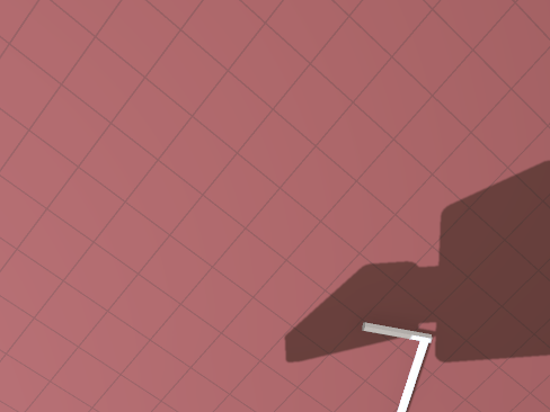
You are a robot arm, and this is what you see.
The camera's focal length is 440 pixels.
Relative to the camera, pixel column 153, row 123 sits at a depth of 14 cm.
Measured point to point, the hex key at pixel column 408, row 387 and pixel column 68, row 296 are 12 cm apart.
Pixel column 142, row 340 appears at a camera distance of 15 cm.
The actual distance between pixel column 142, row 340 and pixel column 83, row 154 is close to 7 cm.
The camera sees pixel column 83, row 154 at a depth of 14 cm.
